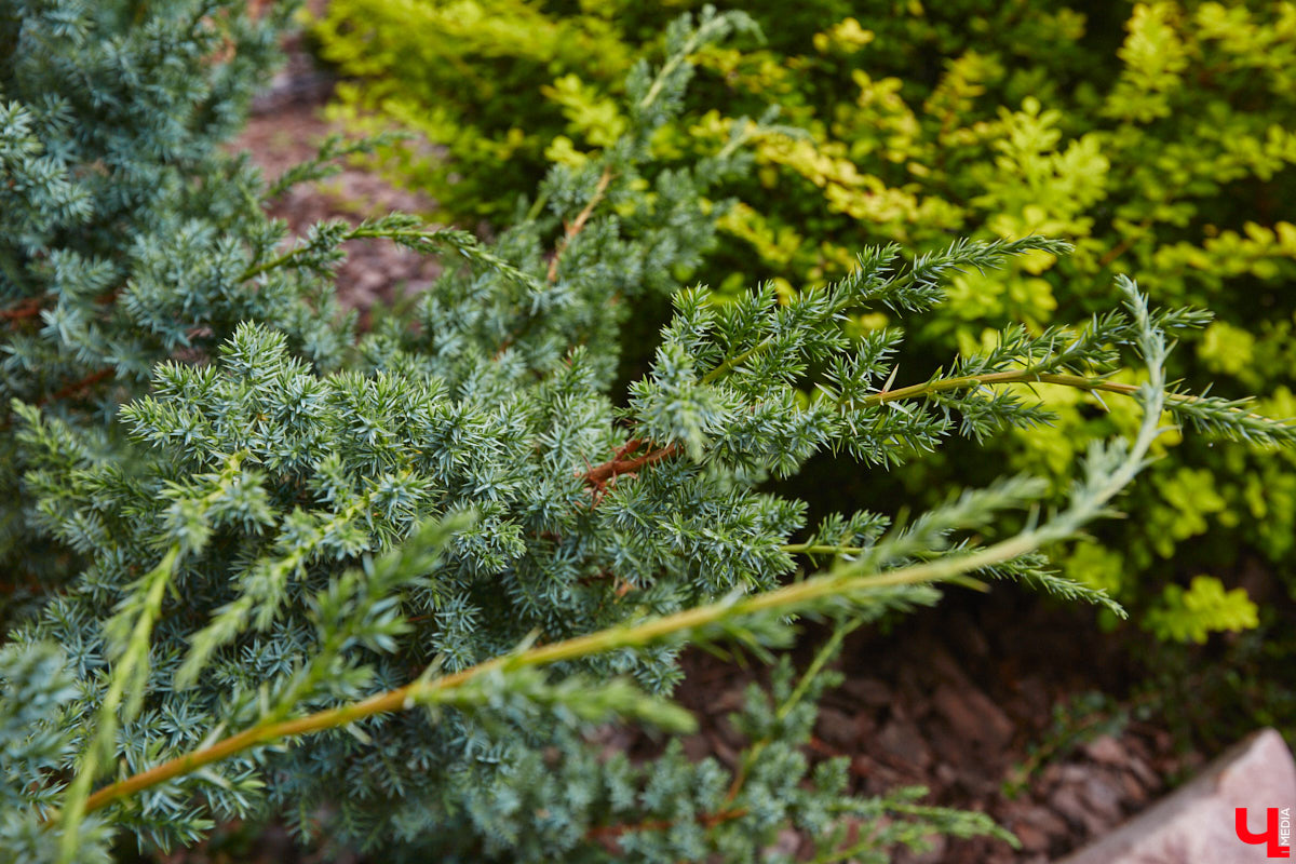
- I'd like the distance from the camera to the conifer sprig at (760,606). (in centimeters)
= 27
